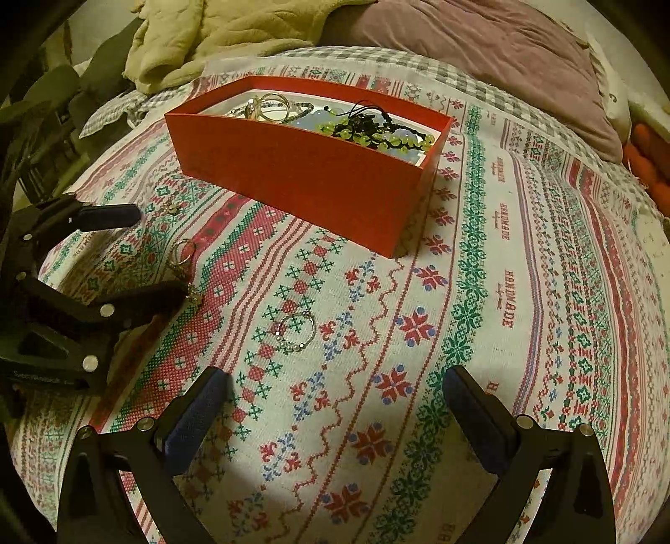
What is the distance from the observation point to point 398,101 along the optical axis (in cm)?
13.7

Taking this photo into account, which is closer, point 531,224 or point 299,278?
point 299,278

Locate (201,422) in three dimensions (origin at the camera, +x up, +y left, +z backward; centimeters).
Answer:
(-4.6, 4.9, -7.6)

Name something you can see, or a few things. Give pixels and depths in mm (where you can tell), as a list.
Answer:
- mauve pillow (481, 50)
- red box (310, 176): 117 mm
- gold hoop earring (184, 250)
- green bead bracelet (377, 136)
- olive blanket (218, 29)
- patterned cloth (481, 260): 136 mm

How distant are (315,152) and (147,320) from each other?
4.54 inches

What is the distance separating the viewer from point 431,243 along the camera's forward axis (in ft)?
0.464

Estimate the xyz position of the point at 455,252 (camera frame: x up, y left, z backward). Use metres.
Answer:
(0.025, -0.070, -0.138)

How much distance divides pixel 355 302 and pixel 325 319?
0.016 metres

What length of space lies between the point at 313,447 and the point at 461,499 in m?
0.070

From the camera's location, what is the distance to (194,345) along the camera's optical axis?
0.353ft

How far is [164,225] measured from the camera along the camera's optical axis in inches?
5.54

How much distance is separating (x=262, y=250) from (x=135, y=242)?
9.8 cm

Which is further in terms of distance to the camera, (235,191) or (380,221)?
(235,191)

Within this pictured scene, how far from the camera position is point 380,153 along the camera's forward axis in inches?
3.56

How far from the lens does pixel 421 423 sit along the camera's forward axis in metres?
0.094

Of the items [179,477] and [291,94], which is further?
[291,94]

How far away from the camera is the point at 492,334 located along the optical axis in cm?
11.1

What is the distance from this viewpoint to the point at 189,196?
0.153 m
